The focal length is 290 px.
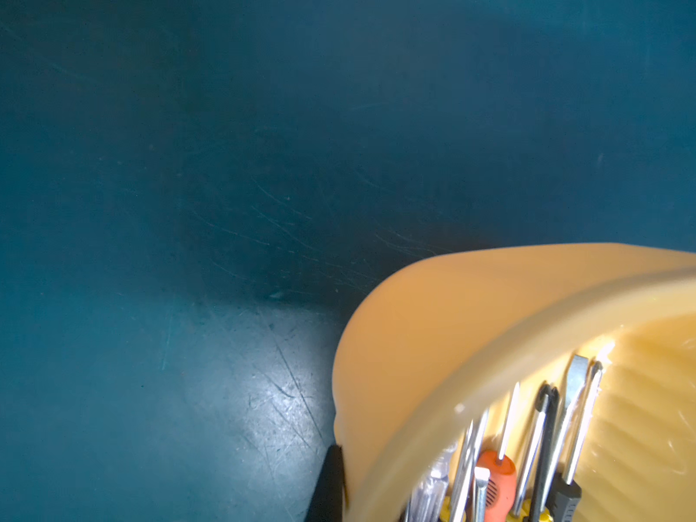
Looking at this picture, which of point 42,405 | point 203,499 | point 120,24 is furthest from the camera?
point 203,499

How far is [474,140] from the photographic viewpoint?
13.3cm

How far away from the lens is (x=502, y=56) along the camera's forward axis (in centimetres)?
12.8

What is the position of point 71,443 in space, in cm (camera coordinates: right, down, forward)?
(-12.4, 7.7, 13.2)

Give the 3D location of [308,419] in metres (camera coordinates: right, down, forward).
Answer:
(-0.020, 0.076, 0.148)

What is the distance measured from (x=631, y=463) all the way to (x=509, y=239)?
0.11 meters

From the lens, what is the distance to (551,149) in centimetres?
14.0

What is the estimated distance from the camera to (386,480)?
55 mm

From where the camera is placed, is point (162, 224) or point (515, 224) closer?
point (162, 224)

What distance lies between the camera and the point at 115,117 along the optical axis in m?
0.11

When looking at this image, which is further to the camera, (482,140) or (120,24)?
(482,140)

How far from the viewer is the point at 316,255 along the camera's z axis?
5.22 inches

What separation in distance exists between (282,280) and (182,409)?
75 millimetres

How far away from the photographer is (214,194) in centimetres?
12.1

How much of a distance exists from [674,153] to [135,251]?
266 mm

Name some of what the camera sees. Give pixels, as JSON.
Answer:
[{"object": "box wall", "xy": [410, 325]}]

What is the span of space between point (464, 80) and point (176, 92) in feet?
0.39

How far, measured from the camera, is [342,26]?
117 mm
